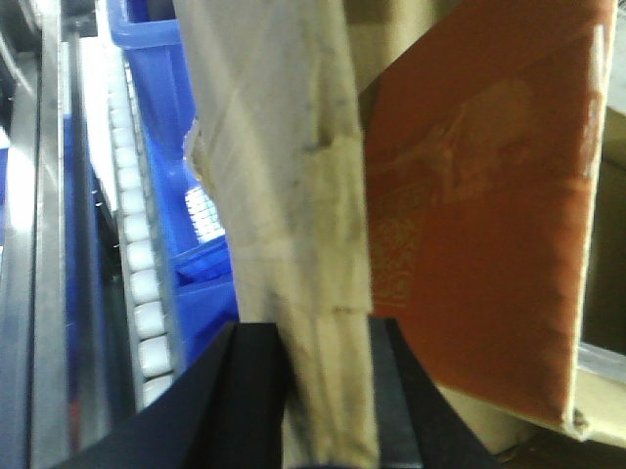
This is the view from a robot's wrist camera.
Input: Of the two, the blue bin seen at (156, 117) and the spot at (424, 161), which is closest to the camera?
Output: The spot at (424, 161).
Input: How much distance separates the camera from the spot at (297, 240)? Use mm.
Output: 87 mm.
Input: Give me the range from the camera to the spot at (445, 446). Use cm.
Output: 6.8 cm.
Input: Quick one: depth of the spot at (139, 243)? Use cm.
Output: 48.2 cm.
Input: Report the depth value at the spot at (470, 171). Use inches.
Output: 6.7 in.
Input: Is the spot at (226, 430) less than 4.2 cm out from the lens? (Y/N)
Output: N.
